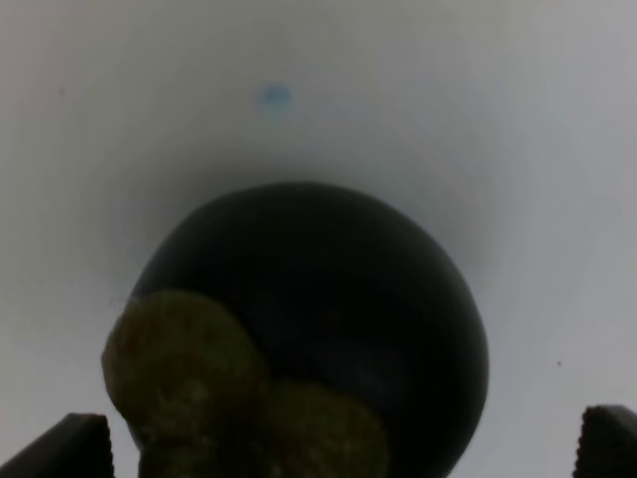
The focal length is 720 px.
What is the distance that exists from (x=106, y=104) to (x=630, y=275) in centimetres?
11.2

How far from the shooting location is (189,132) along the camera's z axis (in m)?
0.14

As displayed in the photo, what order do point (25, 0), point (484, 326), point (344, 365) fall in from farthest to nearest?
point (484, 326), point (25, 0), point (344, 365)

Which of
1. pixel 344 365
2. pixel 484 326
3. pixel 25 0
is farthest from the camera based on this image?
pixel 484 326

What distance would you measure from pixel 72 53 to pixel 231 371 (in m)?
0.07

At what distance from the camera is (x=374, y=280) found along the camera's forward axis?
0.361ft

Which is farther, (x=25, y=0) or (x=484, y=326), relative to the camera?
(x=484, y=326)

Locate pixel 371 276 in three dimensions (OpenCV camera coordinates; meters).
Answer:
(0.008, 0.006, 0.110)

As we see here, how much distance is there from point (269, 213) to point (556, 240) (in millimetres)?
66

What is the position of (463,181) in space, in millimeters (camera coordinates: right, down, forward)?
(29, -12, 146)

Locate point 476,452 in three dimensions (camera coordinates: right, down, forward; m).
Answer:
(0.037, 0.050, 0.168)

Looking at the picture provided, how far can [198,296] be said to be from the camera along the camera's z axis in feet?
0.34

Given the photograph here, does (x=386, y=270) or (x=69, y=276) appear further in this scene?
(x=69, y=276)

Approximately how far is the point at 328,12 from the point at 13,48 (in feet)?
0.19

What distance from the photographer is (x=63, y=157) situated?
14.4 centimetres

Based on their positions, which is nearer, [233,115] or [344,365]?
[344,365]

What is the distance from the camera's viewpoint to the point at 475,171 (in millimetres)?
146

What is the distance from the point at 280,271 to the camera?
10.9cm

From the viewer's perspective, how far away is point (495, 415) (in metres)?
0.16

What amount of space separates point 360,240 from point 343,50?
0.140ft

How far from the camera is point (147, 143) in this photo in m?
0.14

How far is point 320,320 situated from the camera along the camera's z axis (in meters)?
0.10
